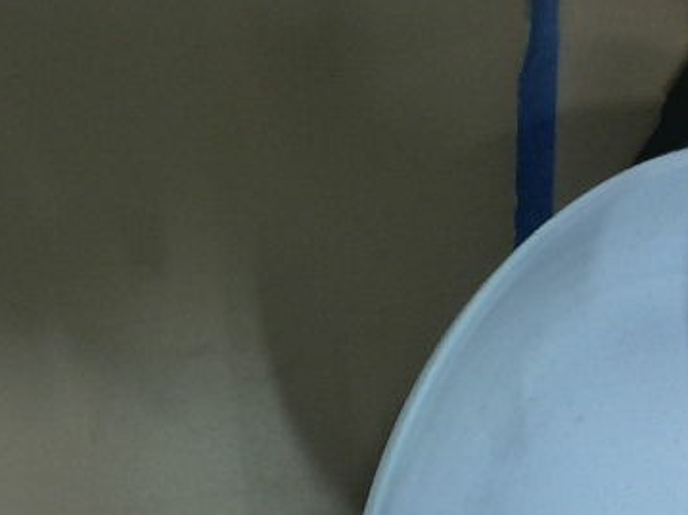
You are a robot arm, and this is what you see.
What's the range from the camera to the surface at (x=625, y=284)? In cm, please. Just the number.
19.6

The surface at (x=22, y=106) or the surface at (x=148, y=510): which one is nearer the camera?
surface at (x=22, y=106)

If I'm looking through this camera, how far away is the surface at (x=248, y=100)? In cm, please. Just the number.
19.5

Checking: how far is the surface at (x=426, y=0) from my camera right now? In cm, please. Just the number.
19.8

